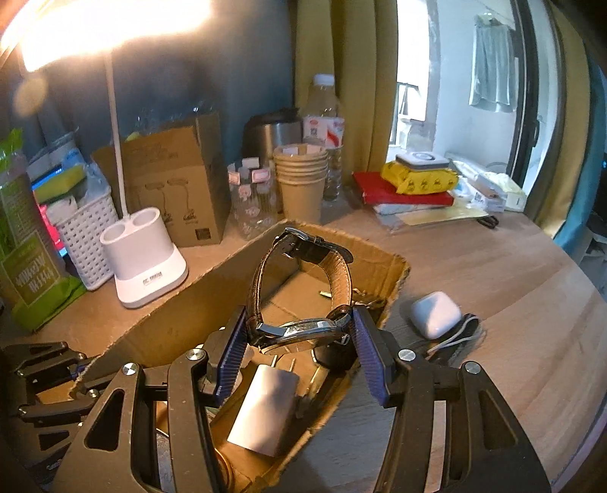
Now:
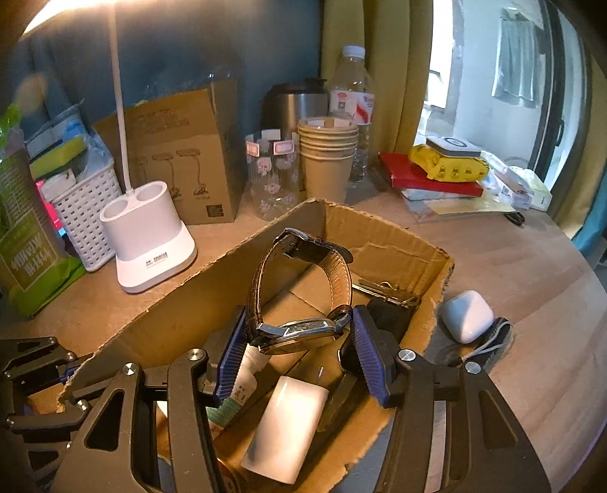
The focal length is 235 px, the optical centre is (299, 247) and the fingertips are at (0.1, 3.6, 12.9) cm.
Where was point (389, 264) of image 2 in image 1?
[356, 272]
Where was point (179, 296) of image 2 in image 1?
[175, 303]
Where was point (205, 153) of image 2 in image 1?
[192, 182]
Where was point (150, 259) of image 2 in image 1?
[146, 277]
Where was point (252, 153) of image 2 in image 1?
[234, 182]
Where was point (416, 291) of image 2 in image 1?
[382, 295]
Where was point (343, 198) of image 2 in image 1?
[318, 217]
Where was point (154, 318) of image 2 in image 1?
[154, 322]
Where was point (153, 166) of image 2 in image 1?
[146, 194]
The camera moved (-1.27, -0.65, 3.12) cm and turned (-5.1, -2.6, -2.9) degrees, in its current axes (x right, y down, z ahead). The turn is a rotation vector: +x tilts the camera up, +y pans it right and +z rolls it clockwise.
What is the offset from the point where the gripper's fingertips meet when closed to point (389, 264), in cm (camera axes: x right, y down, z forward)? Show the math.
Match in image 1: (356, 272)
Lens distortion: too large to triangulate
Estimated depth ~ 18.9 cm
Right of the camera ~ 7.6 cm
Down from the camera ~ 1.4 cm
Offset = (right, down, depth) - fingertips = (7.6, 1.4, 18.9) - (0.1, 3.6, 12.9) = (7.5, -2.2, 6.0) cm
Would the fingertips close on that exact spot? no
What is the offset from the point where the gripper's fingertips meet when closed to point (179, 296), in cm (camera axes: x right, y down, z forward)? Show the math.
Match in image 1: (175, 303)
Lens distortion: too large to triangulate
Estimated depth ~ 12.5 cm
Right of the camera ~ -7.2 cm
Down from the camera ~ 2.9 cm
Offset = (right, down, depth) - fingertips = (-7.2, 2.9, 12.5) - (0.1, 3.6, 12.9) = (-7.3, -0.7, -0.4) cm
Would the fingertips close on that exact spot? no
